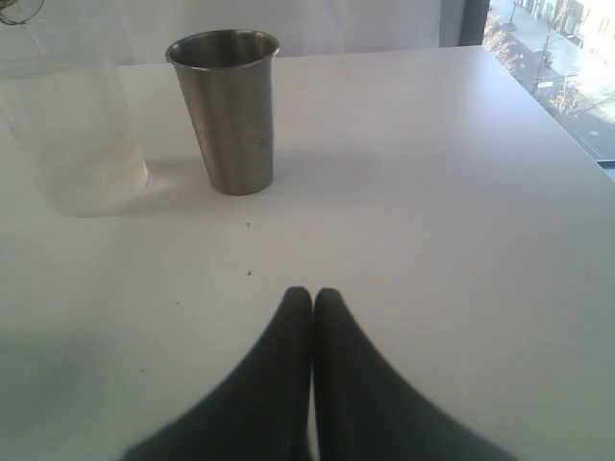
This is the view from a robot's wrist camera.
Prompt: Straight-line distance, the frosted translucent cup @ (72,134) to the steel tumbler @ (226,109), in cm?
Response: My estimate is 12.4 cm.

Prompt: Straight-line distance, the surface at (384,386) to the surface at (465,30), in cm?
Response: My estimate is 85.5 cm.

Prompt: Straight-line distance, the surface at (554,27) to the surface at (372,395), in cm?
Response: My estimate is 212.9 cm.

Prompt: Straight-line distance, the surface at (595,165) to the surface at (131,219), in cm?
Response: My estimate is 42.0 cm.

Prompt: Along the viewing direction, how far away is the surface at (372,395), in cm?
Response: Maybe 7.2 cm.

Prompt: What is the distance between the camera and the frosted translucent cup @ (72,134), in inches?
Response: It's about 14.8 in away.

